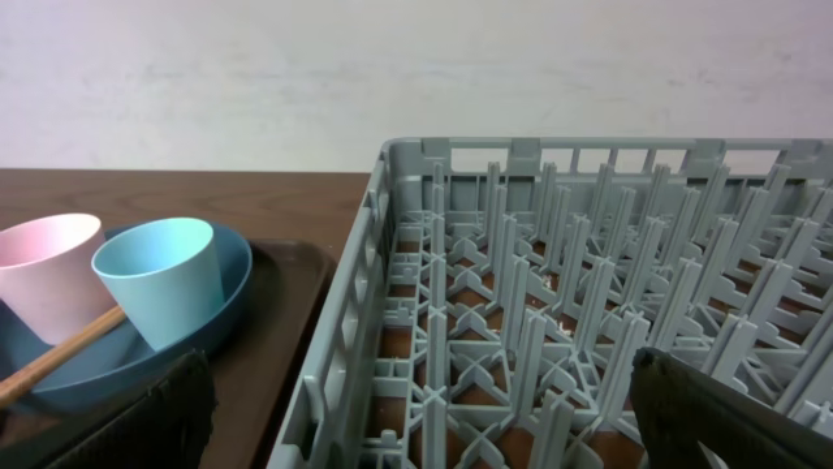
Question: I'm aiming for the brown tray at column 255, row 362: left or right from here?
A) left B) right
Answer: A

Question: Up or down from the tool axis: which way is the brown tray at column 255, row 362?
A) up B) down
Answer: B

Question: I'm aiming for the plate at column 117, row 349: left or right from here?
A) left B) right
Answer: A

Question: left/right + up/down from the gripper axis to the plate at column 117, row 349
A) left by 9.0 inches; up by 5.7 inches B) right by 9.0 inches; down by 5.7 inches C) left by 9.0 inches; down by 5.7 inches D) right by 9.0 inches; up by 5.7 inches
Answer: C

